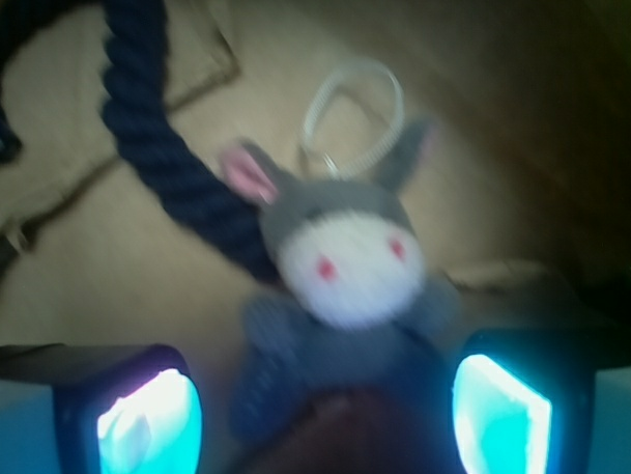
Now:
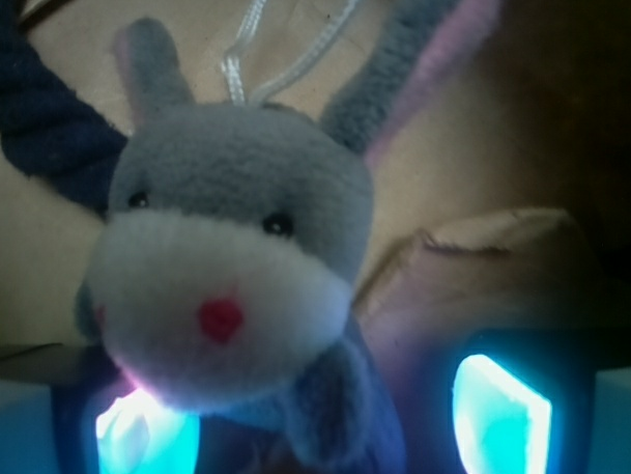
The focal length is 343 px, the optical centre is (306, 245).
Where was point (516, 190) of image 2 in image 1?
[514, 241]
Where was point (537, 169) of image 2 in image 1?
[531, 226]
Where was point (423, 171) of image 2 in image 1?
[444, 226]
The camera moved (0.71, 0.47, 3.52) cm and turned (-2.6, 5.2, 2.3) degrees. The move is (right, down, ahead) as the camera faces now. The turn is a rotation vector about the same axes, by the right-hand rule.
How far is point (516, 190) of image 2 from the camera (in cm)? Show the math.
Same point in image 1: (514, 241)
Lens distortion: too large to triangulate
Depth by eye ≈ 8.3 cm
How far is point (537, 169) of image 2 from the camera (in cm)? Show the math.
Same point in image 1: (531, 226)
Lens distortion: too large to triangulate
Depth by eye ≈ 8.2 cm
